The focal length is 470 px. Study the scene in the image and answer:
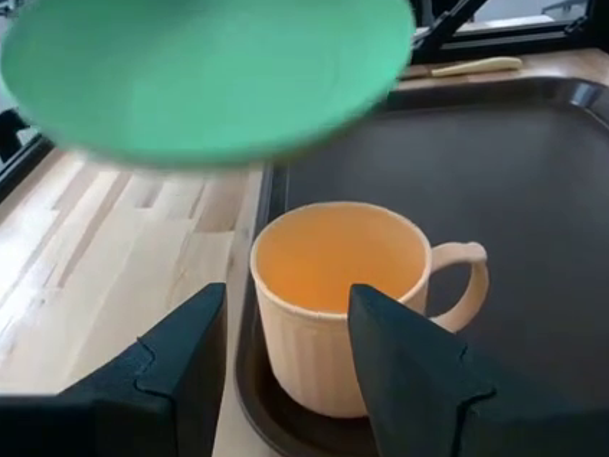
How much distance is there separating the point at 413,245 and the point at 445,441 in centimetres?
17.3

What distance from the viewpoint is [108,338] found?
1.045 ft

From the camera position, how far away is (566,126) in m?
0.499

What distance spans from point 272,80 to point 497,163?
0.255 metres

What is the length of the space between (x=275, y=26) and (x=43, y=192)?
0.332 meters

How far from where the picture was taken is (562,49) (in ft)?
2.200

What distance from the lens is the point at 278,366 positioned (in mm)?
235

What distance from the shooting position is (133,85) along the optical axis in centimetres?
29.2

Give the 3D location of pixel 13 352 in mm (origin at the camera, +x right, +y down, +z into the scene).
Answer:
(-209, 89, 312)

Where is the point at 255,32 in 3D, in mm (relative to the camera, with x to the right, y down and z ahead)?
(-35, -139, 327)

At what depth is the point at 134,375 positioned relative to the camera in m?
0.062

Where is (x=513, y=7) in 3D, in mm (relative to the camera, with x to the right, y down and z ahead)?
(1228, -1310, 2906)

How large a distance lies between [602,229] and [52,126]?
1.254ft

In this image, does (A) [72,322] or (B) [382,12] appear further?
(A) [72,322]

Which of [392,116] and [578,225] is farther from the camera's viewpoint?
[392,116]

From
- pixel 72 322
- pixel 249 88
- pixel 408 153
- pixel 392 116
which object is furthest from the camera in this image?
pixel 392 116

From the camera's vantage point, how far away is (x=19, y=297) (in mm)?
357

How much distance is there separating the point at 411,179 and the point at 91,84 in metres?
0.289

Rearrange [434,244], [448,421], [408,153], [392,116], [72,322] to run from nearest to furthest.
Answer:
[448,421] < [72,322] < [434,244] < [408,153] < [392,116]

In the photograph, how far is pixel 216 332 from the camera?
0.084 meters

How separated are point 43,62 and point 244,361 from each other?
0.726 ft

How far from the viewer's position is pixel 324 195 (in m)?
0.438

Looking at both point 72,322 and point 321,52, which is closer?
point 321,52
